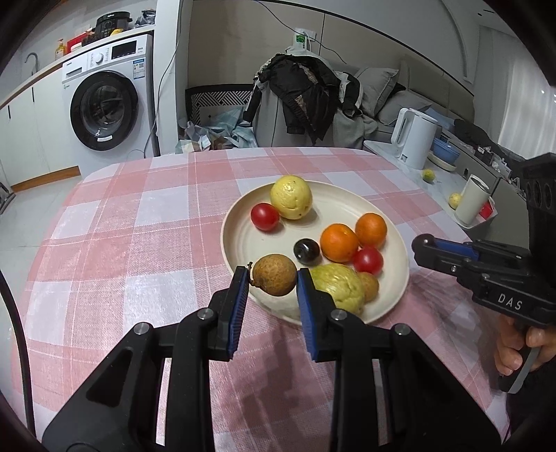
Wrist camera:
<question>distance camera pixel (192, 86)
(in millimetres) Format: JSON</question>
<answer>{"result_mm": 1333}</answer>
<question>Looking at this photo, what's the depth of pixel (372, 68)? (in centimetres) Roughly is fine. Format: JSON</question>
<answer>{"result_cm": 115}</answer>
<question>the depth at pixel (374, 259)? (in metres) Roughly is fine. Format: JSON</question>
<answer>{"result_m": 0.18}</answer>
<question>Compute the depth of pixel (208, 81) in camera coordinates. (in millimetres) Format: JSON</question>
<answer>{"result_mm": 1348}</answer>
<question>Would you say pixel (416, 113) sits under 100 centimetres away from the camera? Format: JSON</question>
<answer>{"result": true}</answer>
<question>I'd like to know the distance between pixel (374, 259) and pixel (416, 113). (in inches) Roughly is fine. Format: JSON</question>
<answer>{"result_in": 30}</answer>
